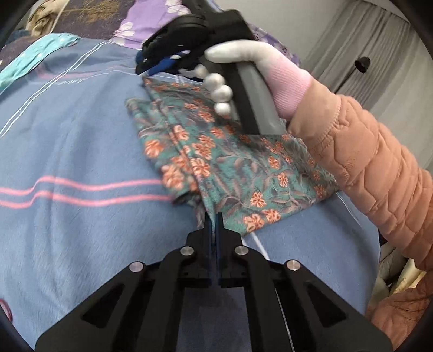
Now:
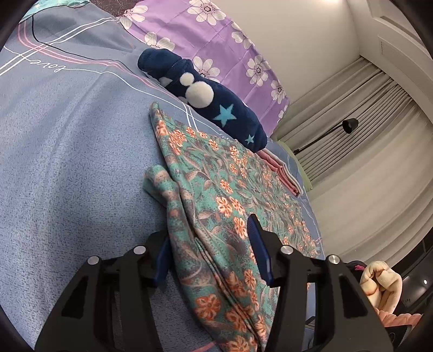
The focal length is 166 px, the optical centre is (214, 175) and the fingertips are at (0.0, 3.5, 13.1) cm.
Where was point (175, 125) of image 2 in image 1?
[162, 83]
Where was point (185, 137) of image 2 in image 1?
[169, 88]
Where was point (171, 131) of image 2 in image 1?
[156, 85]
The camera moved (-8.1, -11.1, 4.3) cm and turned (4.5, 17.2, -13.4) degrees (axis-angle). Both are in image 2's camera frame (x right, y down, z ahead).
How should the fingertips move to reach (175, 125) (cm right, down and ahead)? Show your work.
Match in image 1: (162, 83)
Lens distortion: too large to triangulate
Depth ~ 18.4 cm
Right of the camera ~ -4.5 cm
Down from the camera ~ -5.9 cm
Offset = (right, down, depth) - fingertips = (-4.5, -5.9, 18.4) - (0.0, 3.5, 13.1) = (-4.5, -9.4, 5.3) cm
Is that point where the fingertips would close? no
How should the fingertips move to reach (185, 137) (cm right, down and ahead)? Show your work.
Match in image 1: (169, 88)
Lens distortion: too large to triangulate
Depth ~ 18.2 cm
Right of the camera ~ -3.3 cm
Down from the camera ~ -4.3 cm
Offset = (right, down, depth) - fingertips = (-3.3, -4.3, 18.2) - (0.0, 3.5, 13.1) = (-3.3, -7.8, 5.1) cm
Is that point where the fingertips would close? no
